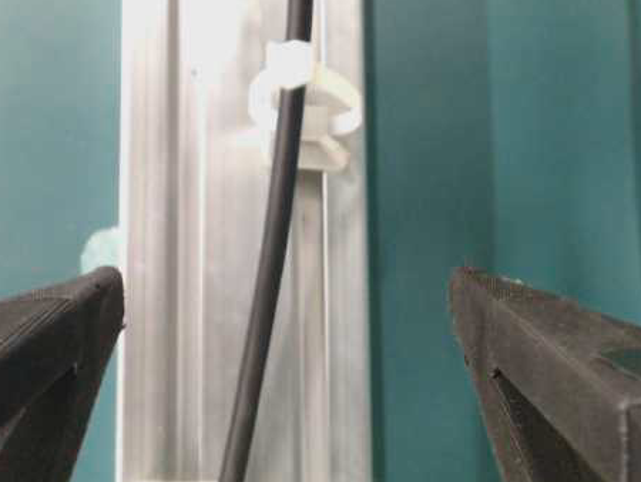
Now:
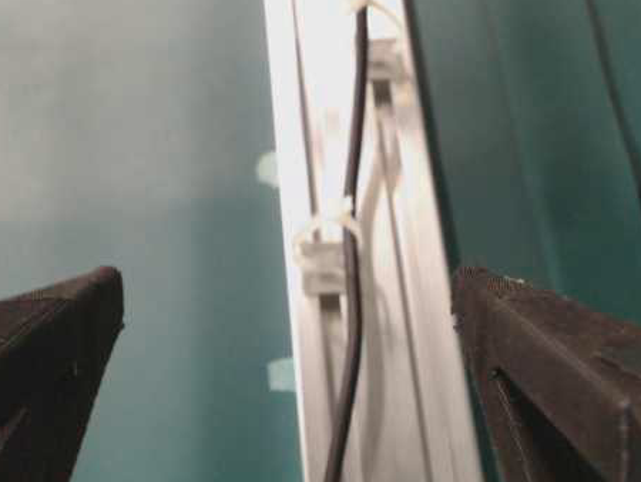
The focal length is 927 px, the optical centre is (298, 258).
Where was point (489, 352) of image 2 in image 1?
on the gripper
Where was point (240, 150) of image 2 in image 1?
[56, 222]
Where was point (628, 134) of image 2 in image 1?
out of view
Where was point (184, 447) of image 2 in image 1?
out of view
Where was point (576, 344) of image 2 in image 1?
on the gripper
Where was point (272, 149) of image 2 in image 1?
[111, 225]
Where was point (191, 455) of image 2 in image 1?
out of view
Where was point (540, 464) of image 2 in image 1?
on the gripper
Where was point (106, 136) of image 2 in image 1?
out of view
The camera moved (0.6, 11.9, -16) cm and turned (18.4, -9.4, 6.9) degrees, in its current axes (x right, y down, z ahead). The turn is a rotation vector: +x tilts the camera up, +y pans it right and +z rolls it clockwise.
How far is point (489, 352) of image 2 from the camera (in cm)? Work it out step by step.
In image 1: it moves with the camera, so can't triangulate
Depth: about 13.2 cm
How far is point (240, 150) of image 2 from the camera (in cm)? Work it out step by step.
In image 1: (56, 222)
Lens distortion: small
Without the rotation = (56, 222) rotated by (-18.4, 9.4, -6.9) degrees = (223, 545)
Disparity in y = 545 - 150 = 395 px
Pixels from centre = 545 - 258 = 287 px
Depth = (focal length * move down - pixels from centre * move ahead) / disparity = (927 * 11.9 - 287 * (-16)) / 395 = (11031.3 - (-4592)) / 395 = 15623.3 / 395 = 39.6 cm
